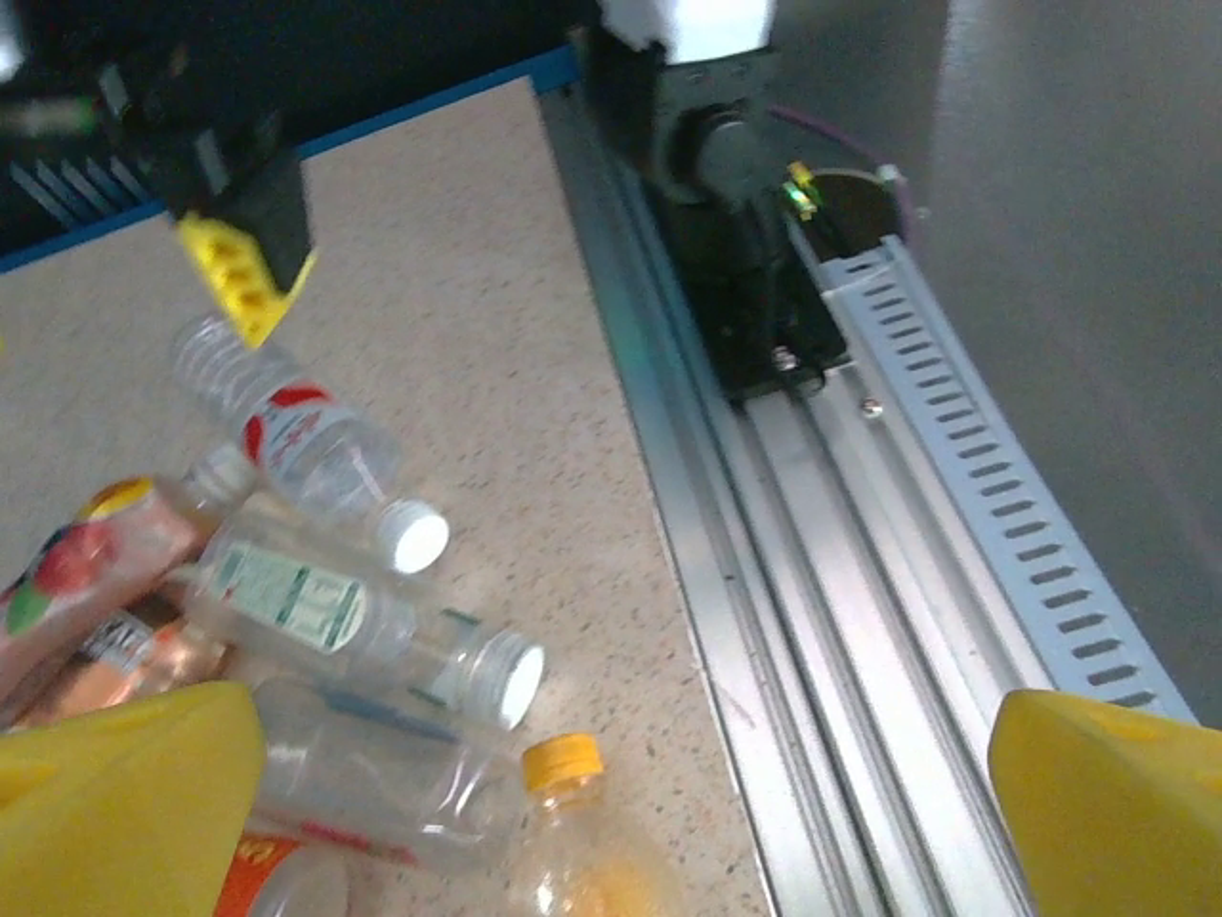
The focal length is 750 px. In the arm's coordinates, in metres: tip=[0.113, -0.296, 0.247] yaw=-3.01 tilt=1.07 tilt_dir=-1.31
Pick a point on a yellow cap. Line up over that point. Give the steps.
Yellow cap: at (564, 768)
Going straight down, the gripper lands at: (762, 872)
Error right in the image ≈ -0.066 m
Error up in the image ≈ 0.032 m
Image right, in the arm's axes = (cos(yaw), sin(yaw)) = (cos(-3.01), sin(-3.01)) = (-0.991, -0.131)
Image up, in the arm's axes = (-sin(yaw), cos(yaw)) = (0.131, -0.991)
Move = error right × image right + error up × image up = -0.066 × (-0.991, -0.131) + 0.032 × (0.131, -0.991) = (0.070, -0.023) m
New position = tip + move = (0.113, -0.296) + (0.070, -0.023) = (0.183, -0.319) m
Length of the move = √(0.070² + (-0.023)²) = 0.074 m
Lined up before the move (within 0.02 m)? 0.074 ≥ 0.02, so no
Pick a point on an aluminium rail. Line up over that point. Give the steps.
Aluminium rail: at (860, 574)
Going straight down, the gripper lands at: (762, 872)
Error right in the image ≈ 0.055 m
Error up in the image ≈ 0.117 m
Image right, in the arm's axes = (cos(yaw), sin(yaw)) = (cos(-3.01), sin(-3.01)) = (-0.991, -0.131)
Image up, in the arm's axes = (-sin(yaw), cos(yaw)) = (0.131, -0.991)
Move = error right × image right + error up × image up = 0.055 × (-0.991, -0.131) + 0.117 × (0.131, -0.991) = (-0.039, -0.123) m
New position = tip + move = (0.113, -0.296) + (-0.039, -0.123) = (0.074, -0.419) m
Length of the move = √((-0.039)² + (-0.123)²) = 0.129 m
Lined up before the move (within 0.02 m)? 0.129 ≥ 0.02, so no
